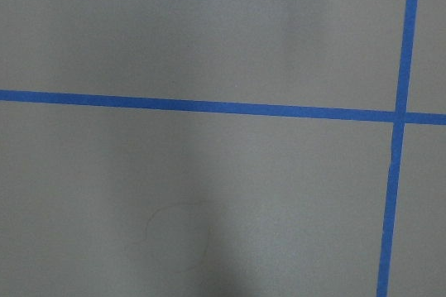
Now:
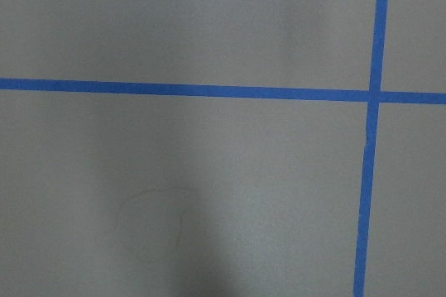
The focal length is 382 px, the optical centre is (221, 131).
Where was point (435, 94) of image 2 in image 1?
out of view
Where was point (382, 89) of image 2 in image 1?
[408, 110]
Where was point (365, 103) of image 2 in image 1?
[390, 124]
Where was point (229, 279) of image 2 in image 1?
[254, 290]
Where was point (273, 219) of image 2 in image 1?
[298, 234]
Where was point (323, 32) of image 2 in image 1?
[352, 54]
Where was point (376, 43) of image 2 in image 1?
[402, 65]
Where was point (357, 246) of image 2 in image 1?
[379, 261]
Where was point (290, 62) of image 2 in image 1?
[319, 82]
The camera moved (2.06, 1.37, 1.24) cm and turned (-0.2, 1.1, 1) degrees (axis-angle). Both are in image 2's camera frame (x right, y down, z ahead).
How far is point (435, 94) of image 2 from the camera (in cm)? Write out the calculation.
Match in image 1: out of view, so can't triangulate
Depth by eye ≈ 33.7 cm
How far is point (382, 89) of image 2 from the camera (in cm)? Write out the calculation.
Match in image 1: (408, 110)
Lens distortion: small
With the camera's turn undone = (408, 110) rotated by (0.2, -1.1, -1) degrees = (399, 106)
Shift in x = 399 − 382 = 17 px
Pixels from centre = 399 − 221 = 178 px
Depth = (focal length × move right − pixels from centre × move ahead) ÷ shift = (382 × 2.06 − 178 × 1.24) ÷ 17 = (786.92 − 220.72) ÷ 17 = 566.2 ÷ 17 = 33.3 cm
